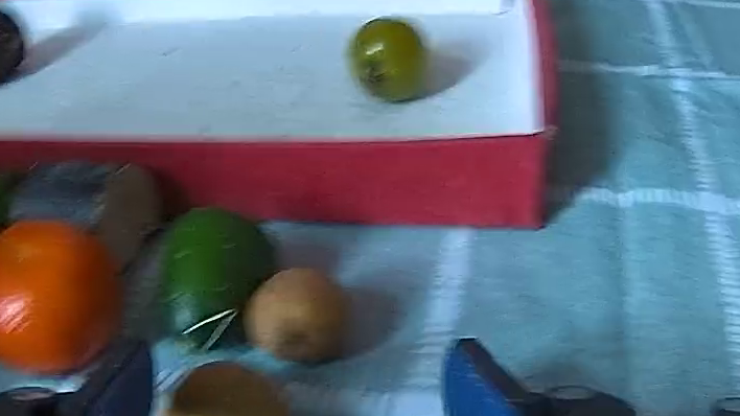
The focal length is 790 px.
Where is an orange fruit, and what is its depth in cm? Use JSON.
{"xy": [43, 285], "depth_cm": 19.6}
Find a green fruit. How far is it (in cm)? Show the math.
Position in the image: (216, 257)
Opposite edges: (177, 335), (238, 215)
Span in pixels = √((238 − 177)² + (335 − 215)²) = 135 px
Real span ≈ 3.8 cm
Depth = focal length × real span / span in pixels = 790 × 3.8 / 135 = 22.2 cm
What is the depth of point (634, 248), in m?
0.231
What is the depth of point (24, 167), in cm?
25.8
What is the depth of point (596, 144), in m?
0.284
